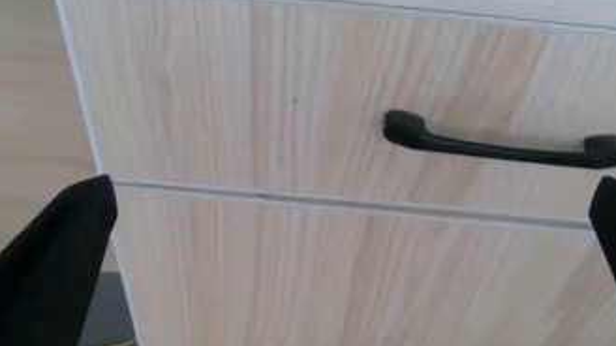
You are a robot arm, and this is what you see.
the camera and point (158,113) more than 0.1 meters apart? yes
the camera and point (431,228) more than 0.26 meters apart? yes
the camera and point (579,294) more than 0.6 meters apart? no
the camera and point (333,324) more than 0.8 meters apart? no
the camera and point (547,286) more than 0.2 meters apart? yes
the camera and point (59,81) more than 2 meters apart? no
